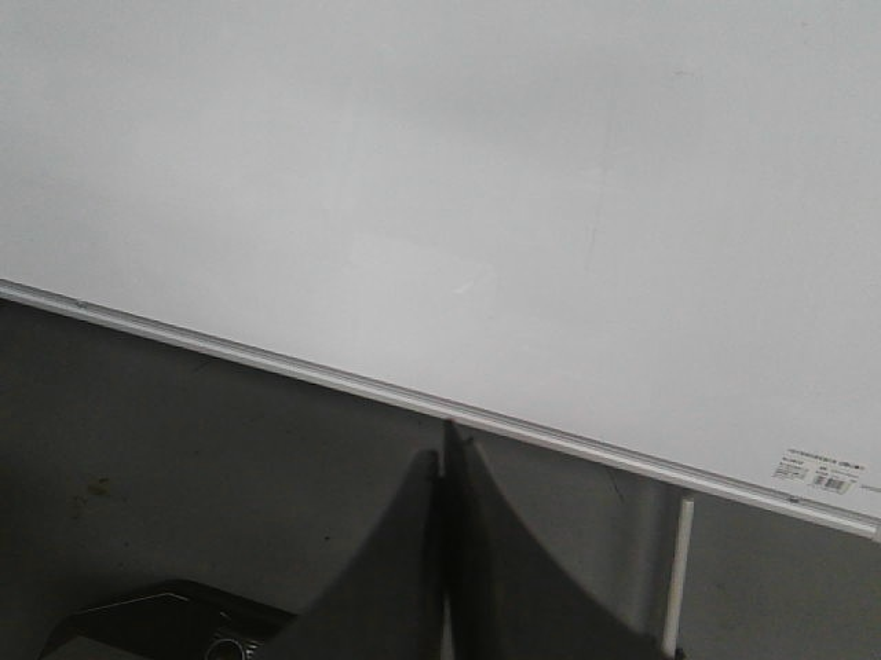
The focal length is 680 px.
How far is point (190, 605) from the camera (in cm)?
97.3
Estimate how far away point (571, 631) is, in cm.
6.4
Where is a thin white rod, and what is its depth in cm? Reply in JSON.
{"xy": [675, 571], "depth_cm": 97.9}
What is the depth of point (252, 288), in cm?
46.6
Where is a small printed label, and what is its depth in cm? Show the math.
Pixel: (823, 476)
Edges: (780, 462), (857, 481)
Size in the image = √((857 − 780)² + (481 − 462)²) = 79 px
Physical size ≈ 4.8 cm
Distance = focal length × physical size ÷ size in the image = 680 × 4.8 ÷ 79 = 41.3 cm
